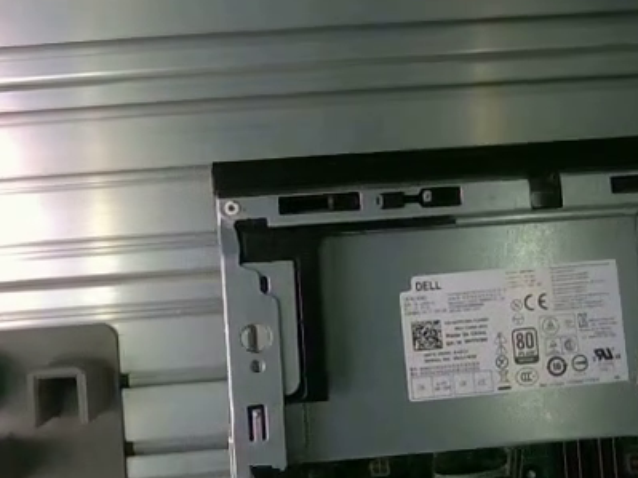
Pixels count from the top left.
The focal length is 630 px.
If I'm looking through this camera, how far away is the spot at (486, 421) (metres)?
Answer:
0.222
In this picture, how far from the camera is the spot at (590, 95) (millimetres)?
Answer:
409
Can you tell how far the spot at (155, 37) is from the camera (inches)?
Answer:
14.7
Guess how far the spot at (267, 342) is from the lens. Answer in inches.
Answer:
7.8
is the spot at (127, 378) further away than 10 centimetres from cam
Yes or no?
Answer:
Yes.
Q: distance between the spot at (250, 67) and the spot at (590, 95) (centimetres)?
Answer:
21.0
